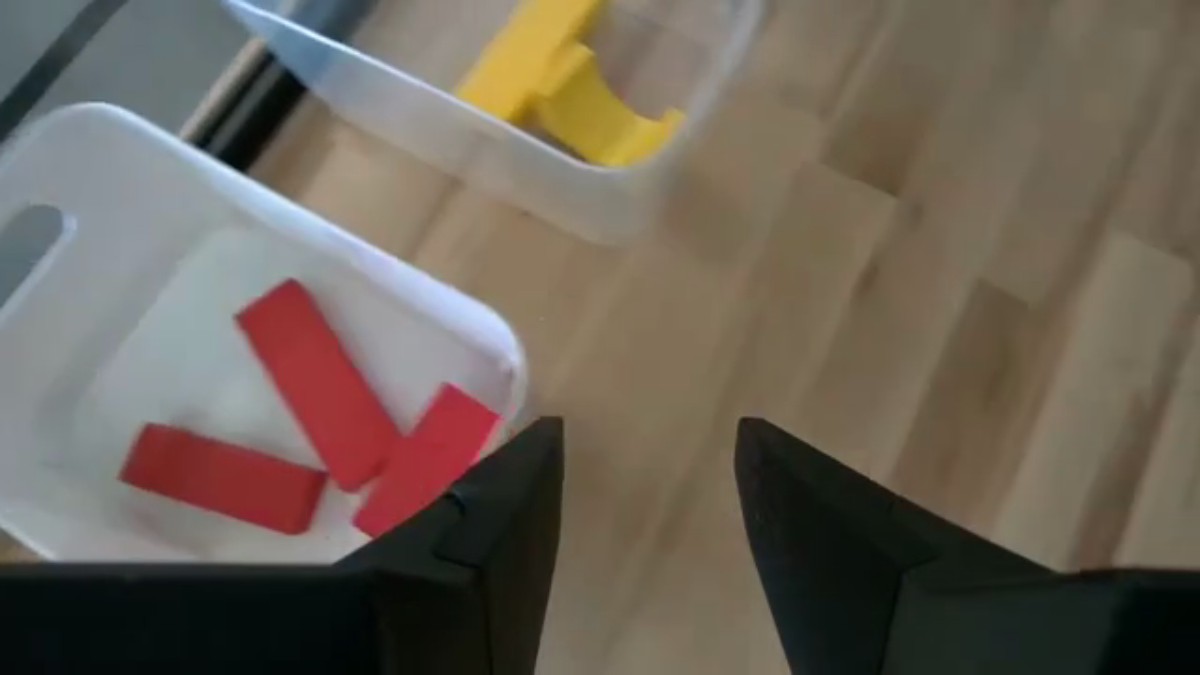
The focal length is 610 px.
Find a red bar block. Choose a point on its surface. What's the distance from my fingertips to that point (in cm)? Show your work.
Where the fingertips would meet: at (660, 449), depth ~ 11.0 cm
Red bar block: at (214, 475), depth ~ 23.7 cm
Ahead = object depth - fingertip depth = 23.7 - 11.0 = 12.7 cm
Right of the fingertips ~ -16.4 cm
Down from the fingertips ~ 3.3 cm
Total distance = sqrt(ahead**2 + right**2 + down**2) = sqrt(12.7**2 + (-16.4)**2 + 3.3**2) = 21.0 cm
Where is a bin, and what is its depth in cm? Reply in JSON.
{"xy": [126, 355], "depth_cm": 26.4}
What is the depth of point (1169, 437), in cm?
24.2
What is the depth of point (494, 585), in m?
0.06
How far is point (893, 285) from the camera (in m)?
0.26
